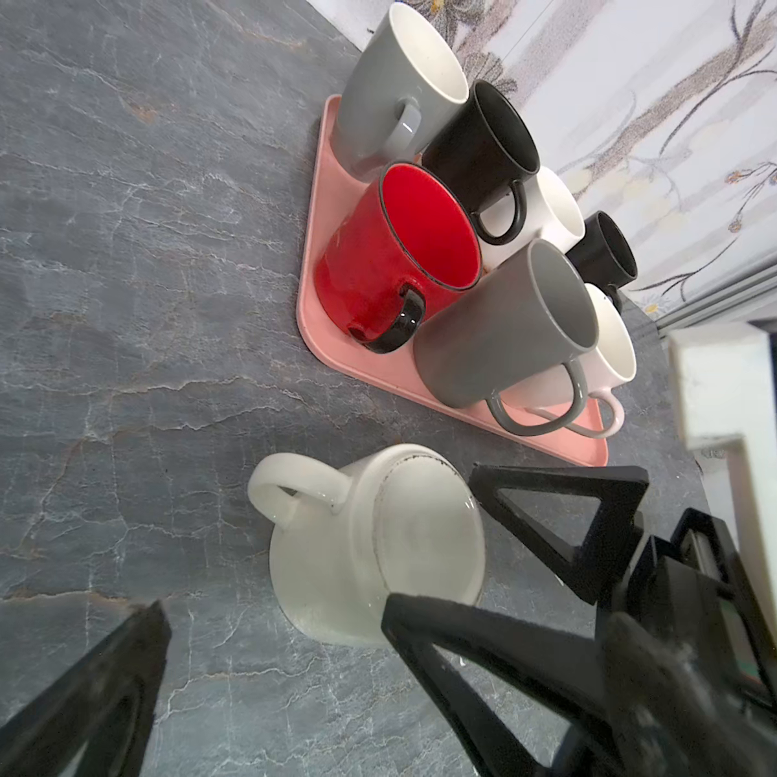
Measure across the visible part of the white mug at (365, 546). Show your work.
Real size ≈ 10.5 cm
Edge pixels: (269, 554), (484, 538)
Apparent size = sqrt((484 - 269)^2 + (554 - 538)^2) = 216 px
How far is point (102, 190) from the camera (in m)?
0.240
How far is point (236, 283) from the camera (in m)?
0.274
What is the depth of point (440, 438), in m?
0.342
